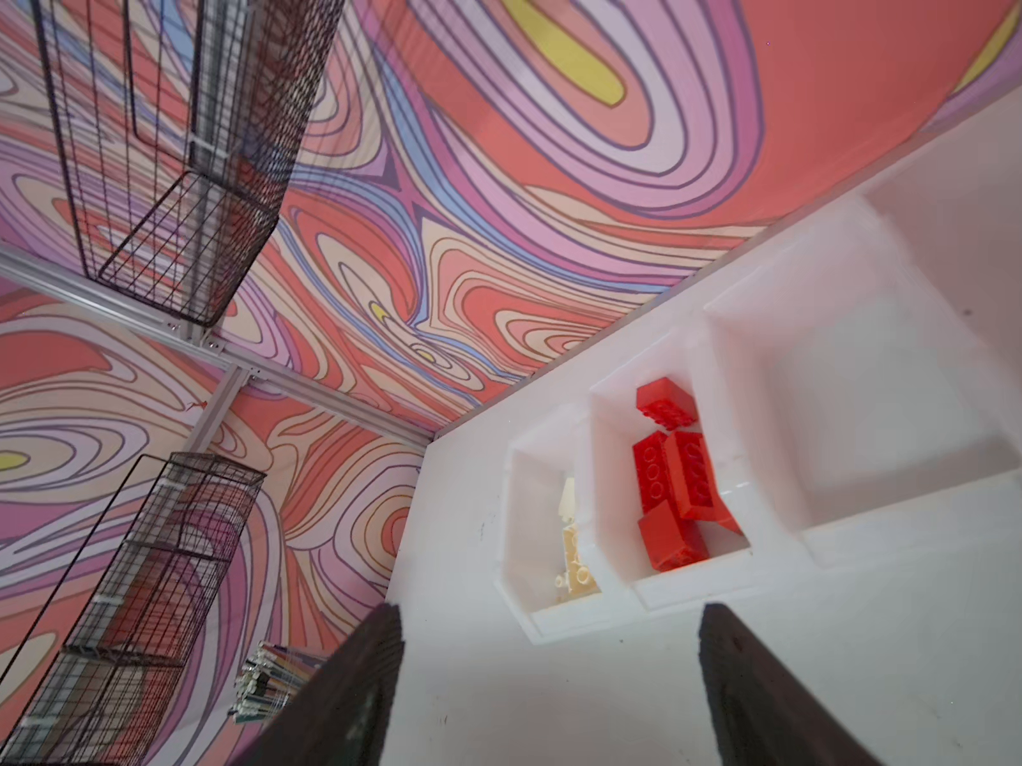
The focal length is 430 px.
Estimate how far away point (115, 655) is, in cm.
58.0
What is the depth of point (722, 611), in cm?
8.6
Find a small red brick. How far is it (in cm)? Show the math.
Position in the image: (665, 403)
Endpoints: (642, 385), (691, 423)
Size in pixels = sqrt((691 - 642)**2 + (423 - 385)**2) = 62 px
Real size ~ 5.2 cm
Distance = focal length * real size / size in pixels = 430 * 5.2 / 62 = 36.1 cm
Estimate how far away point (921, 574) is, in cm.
22.6
